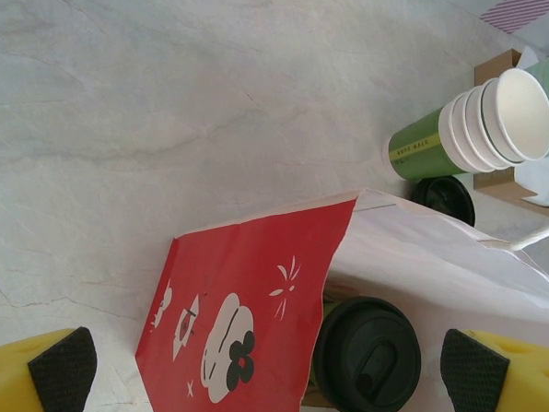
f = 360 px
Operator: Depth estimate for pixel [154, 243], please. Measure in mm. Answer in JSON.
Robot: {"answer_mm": 321}
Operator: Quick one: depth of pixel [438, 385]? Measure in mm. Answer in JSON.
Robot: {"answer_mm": 272}
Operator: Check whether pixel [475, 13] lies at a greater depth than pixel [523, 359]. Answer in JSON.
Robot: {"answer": true}
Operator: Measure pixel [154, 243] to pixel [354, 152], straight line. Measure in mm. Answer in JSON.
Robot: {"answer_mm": 258}
